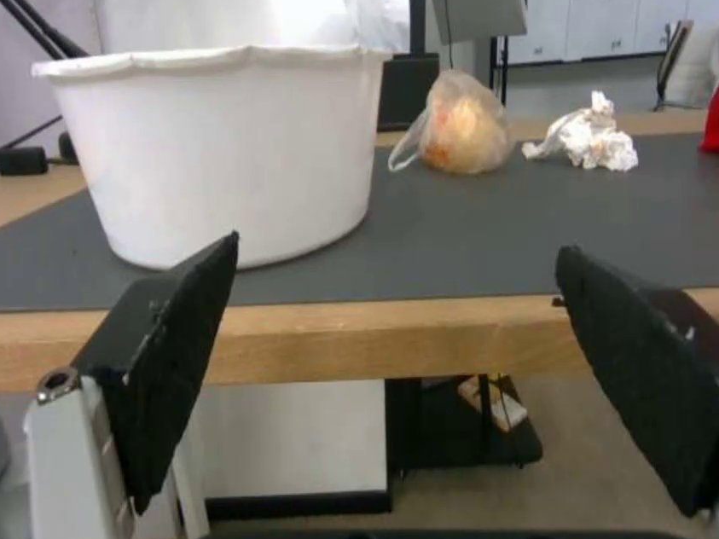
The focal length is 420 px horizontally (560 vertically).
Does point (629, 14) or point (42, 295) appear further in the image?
point (629, 14)

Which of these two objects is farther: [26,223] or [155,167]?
[26,223]

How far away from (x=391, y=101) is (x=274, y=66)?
0.532 meters

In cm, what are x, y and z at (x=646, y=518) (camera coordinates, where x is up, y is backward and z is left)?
(-48.1, -105.7, -74.0)

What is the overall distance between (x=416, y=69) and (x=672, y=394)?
65.4cm

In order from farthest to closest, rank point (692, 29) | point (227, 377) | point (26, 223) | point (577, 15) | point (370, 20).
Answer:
point (577, 15) > point (692, 29) > point (370, 20) > point (26, 223) > point (227, 377)

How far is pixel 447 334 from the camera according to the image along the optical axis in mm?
196

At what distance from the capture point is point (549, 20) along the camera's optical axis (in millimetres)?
2669

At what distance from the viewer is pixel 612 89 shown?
291.3cm

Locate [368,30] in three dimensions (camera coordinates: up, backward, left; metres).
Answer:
(0.306, -0.698, -0.017)

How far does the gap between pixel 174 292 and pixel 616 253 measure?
245mm

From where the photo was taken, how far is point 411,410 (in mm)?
1268

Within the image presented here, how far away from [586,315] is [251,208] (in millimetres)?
169

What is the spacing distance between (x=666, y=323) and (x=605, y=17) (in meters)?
3.288

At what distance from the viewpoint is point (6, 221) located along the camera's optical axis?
0.346m

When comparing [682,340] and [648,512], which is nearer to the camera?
[682,340]

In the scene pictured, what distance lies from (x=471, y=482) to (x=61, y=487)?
1.252 meters

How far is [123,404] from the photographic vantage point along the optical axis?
3.11 inches

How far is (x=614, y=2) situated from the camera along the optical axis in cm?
266.2

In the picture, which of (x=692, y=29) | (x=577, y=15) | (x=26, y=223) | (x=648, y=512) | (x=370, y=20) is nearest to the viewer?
(x=26, y=223)

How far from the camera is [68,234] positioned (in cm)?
30.9

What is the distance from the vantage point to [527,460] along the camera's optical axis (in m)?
1.162

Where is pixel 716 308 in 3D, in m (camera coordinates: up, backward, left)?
(-0.014, -0.193, -0.170)
